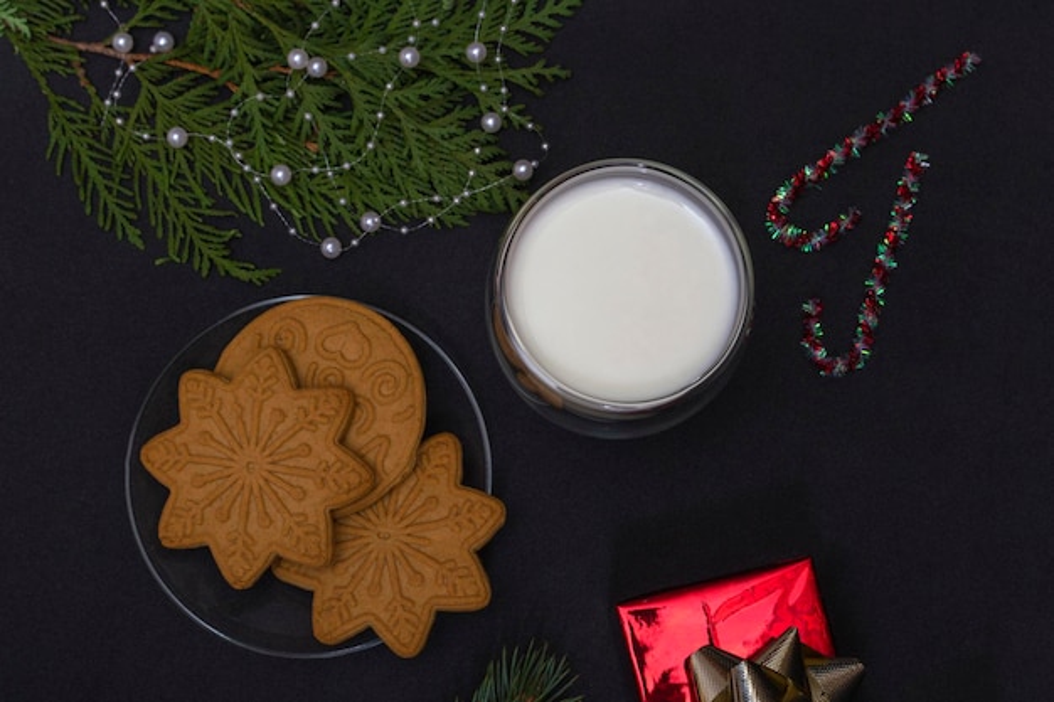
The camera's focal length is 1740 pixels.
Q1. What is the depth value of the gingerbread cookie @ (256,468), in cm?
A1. 62.8 cm

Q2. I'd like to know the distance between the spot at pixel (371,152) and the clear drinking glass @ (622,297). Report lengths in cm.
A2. 13.1 cm

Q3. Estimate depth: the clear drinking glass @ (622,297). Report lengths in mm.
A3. 597 mm

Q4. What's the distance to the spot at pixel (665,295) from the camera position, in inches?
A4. 23.6 in

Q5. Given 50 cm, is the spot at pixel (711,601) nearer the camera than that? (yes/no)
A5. no

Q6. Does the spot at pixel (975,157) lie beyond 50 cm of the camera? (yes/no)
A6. yes

